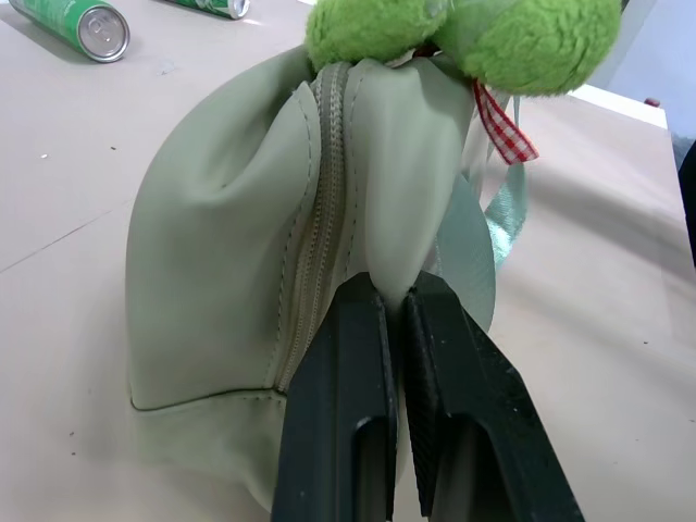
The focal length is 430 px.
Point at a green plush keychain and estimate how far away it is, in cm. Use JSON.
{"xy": [530, 48], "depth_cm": 8.7}
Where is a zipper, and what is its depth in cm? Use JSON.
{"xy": [320, 244], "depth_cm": 10.2}
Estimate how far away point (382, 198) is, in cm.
8.8
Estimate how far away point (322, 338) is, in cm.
7.2
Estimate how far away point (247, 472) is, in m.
0.129
